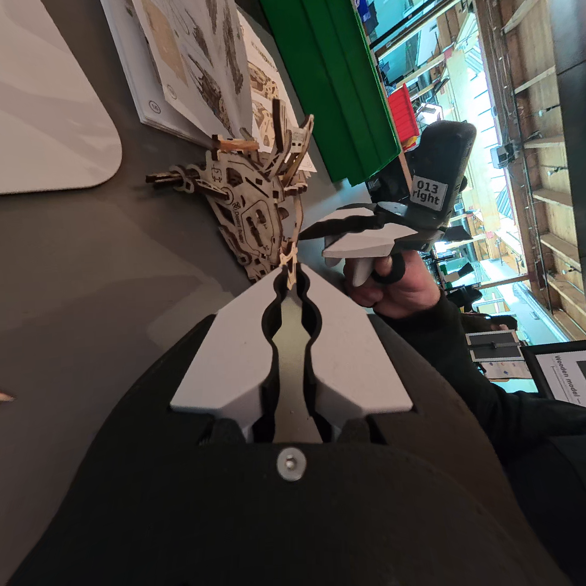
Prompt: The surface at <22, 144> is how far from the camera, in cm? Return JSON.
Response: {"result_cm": 8.6}

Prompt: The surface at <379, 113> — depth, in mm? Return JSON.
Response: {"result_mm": 324}

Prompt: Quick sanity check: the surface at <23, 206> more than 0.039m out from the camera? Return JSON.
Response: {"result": true}

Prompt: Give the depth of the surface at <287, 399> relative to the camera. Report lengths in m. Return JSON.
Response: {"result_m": 0.174}

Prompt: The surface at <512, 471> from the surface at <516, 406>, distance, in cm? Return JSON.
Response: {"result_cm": 8.6}

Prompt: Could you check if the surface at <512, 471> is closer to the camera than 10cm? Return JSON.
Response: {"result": false}

